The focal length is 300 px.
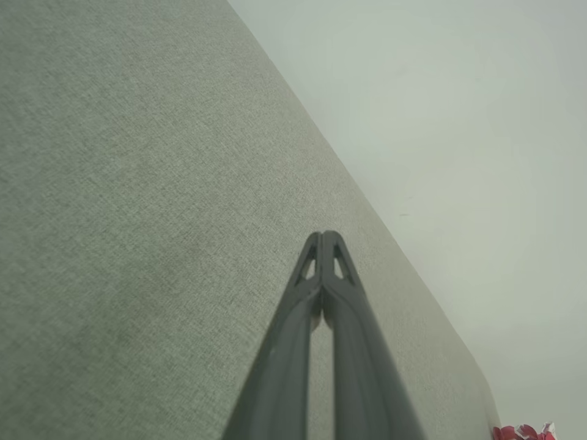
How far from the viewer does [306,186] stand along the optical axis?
346 millimetres

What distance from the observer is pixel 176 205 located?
19.1 cm

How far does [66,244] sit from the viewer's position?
14.1 cm

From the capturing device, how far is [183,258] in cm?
17.9

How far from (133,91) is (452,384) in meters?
0.540

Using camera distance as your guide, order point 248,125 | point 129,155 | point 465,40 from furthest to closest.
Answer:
point 465,40 > point 248,125 > point 129,155

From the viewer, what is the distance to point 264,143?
0.316m

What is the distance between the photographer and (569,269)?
0.618 m

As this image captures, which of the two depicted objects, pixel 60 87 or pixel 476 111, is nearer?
pixel 60 87

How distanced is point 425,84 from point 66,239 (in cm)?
58.2

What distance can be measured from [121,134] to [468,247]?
2.321 ft

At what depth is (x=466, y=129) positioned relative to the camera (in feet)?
1.795

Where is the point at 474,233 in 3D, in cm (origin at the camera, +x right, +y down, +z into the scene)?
(41.4, 3.1, 63.9)

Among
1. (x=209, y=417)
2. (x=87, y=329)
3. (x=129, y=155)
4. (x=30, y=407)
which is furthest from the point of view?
(x=129, y=155)

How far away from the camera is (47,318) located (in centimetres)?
12.6

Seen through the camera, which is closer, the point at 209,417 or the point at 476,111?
the point at 209,417

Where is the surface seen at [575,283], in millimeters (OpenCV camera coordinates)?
(678, 151, 629)

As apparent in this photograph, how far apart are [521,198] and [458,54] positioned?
1.058 ft

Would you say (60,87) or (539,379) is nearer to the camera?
(60,87)

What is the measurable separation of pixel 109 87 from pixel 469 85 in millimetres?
561

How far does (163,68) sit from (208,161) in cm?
8.7

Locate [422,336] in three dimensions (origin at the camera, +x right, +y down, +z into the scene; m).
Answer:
(0.192, 0.174, 0.417)

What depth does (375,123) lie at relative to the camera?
584 mm
